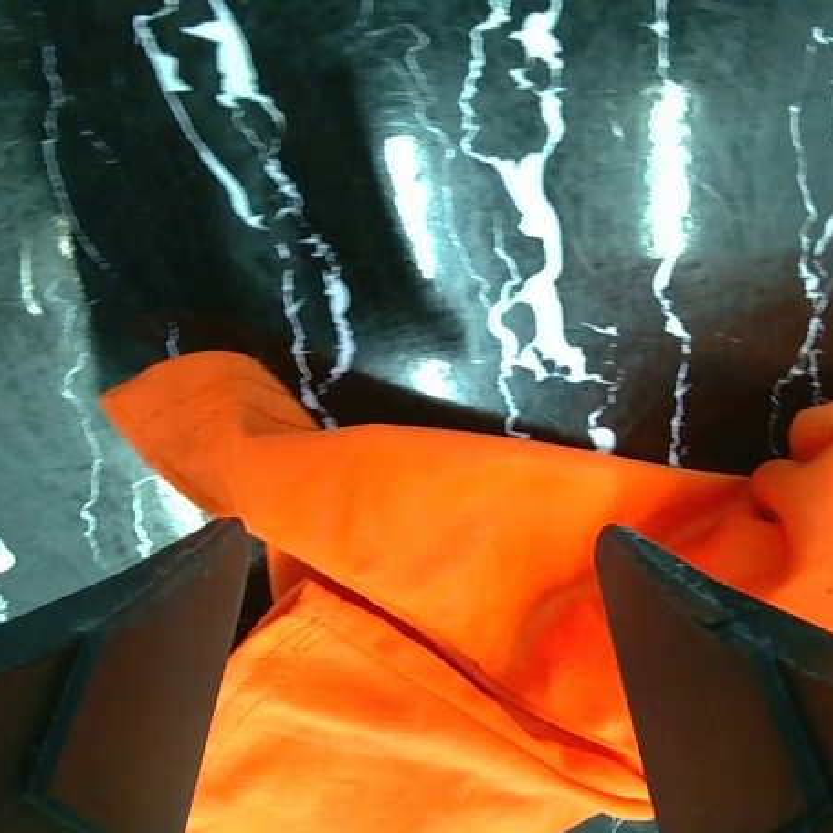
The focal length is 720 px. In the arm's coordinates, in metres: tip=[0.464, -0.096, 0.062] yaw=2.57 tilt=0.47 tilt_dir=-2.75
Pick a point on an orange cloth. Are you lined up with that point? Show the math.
Orange cloth: pixel (424, 720)
Where the gripper would land: (389, 473)
Offset right in the picture: about 0.006 m
Offset up in the picture: about -0.072 m
Picture right, in the arm's axes = (cos(yaw), sin(yaw)) = (cos(2.57), sin(2.57)) = (-0.841, 0.541)
Picture up, in the arm's axes = (-sin(yaw), cos(yaw)) = (-0.541, -0.841)
Move = offset right * picture right + offset up * picture up = 0.006 * (-0.841, 0.541) + (-0.072) * (-0.541, -0.841) = (0.034, 0.064) m
Target = tip + move = (0.464, -0.096) + (0.034, 0.064) = (0.498, -0.032) m
Distance to move = sqrt(0.034^2 + 0.064^2) = 0.072 m
Lined up (within 0.02 m)? 0.072 >= 0.02, so no
